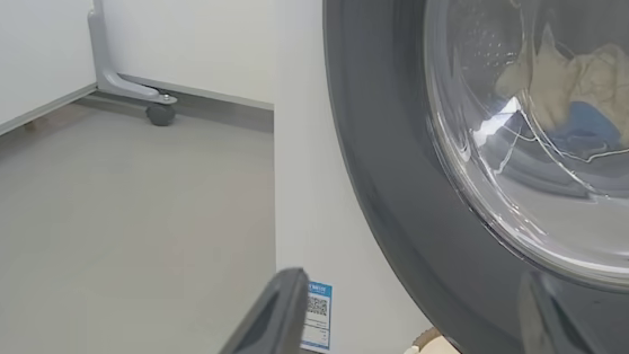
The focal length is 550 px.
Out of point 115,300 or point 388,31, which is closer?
point 388,31

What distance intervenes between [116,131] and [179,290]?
61.3cm

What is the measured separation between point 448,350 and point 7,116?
3.267 ft

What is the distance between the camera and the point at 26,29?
45.70 inches

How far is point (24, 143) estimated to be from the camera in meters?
1.29

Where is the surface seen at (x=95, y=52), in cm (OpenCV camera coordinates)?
(-48.3, -27.7, 133.8)

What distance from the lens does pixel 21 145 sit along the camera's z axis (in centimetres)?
128.5

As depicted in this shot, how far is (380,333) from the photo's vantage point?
66.1cm

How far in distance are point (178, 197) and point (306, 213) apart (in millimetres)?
529

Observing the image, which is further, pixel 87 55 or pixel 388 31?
pixel 87 55

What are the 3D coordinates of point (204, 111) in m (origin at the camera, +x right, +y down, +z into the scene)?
(-0.259, -0.157, 1.399)

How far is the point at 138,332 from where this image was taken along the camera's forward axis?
0.79 m

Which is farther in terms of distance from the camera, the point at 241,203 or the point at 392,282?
the point at 241,203

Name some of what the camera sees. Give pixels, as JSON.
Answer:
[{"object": "door glass", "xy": [592, 95]}]

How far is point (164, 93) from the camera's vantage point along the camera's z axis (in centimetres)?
136.5

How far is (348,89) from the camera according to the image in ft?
1.60

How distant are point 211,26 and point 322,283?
74.9cm

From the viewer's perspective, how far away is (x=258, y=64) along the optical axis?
1209 mm
